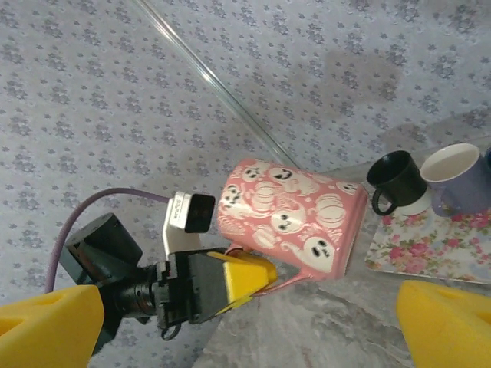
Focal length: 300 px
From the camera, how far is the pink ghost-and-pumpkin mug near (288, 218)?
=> ~0.237 metres
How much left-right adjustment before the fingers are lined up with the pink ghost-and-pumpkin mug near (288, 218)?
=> right 0.032 metres
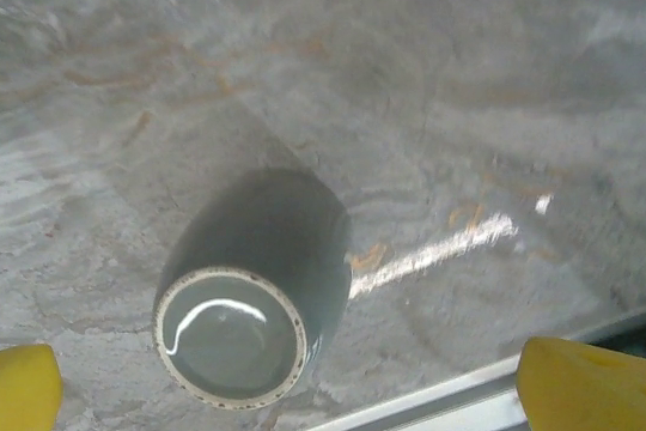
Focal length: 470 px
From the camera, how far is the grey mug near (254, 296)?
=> ~0.147 metres
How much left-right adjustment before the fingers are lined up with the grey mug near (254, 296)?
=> left 0.011 metres
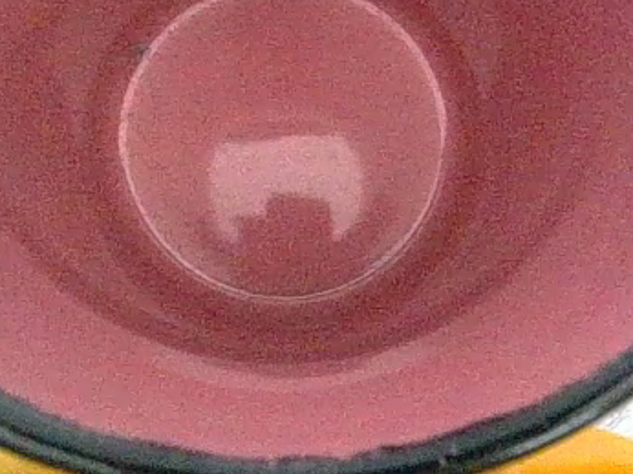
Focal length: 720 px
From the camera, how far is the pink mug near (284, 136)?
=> ~0.142 metres
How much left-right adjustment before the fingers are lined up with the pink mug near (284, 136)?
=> left 0.009 metres
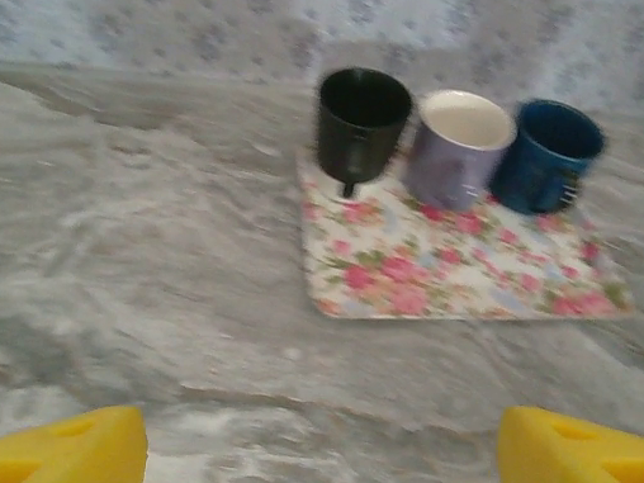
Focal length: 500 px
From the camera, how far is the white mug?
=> ~0.432 metres
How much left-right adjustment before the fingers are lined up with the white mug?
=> right 0.122 metres
